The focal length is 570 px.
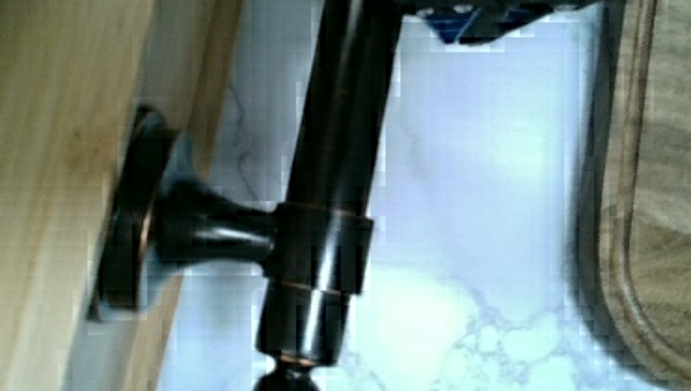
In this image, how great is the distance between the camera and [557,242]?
9.62 inches

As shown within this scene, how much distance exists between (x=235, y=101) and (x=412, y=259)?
0.095 meters

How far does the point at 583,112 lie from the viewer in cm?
25.1

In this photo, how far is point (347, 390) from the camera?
22.7 centimetres

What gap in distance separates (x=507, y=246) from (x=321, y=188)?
5.40 inches

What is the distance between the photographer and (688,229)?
239mm

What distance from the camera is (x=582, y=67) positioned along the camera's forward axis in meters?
0.252

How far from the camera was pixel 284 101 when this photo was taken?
0.749ft

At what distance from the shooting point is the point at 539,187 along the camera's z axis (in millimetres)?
245

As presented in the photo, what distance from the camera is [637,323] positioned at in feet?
0.747

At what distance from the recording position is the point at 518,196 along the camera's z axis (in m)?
0.244

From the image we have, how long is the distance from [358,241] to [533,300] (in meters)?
0.138

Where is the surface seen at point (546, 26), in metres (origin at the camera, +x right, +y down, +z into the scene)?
(0.088, -0.074, 0.252)

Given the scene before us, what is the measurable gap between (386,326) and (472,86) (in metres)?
0.107

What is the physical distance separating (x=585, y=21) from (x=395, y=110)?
9.6cm

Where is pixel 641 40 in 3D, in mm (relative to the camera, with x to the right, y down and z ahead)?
(125, -66, 242)

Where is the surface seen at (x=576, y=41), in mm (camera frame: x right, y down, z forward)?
(102, -68, 253)

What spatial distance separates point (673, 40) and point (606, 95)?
0.039 meters
